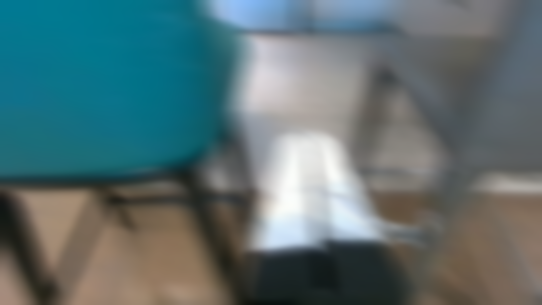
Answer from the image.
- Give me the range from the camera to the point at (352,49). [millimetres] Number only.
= 2223
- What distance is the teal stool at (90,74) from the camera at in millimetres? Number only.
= 253
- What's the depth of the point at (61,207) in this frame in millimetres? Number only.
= 1047
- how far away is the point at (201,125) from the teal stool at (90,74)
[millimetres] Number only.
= 119
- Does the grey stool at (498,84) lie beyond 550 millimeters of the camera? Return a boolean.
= false
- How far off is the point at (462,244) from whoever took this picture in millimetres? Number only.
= 910
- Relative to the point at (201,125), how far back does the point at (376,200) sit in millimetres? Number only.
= 720
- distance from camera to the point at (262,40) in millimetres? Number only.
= 2355
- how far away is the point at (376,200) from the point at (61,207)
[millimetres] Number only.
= 1072
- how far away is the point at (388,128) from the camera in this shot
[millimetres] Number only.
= 1410
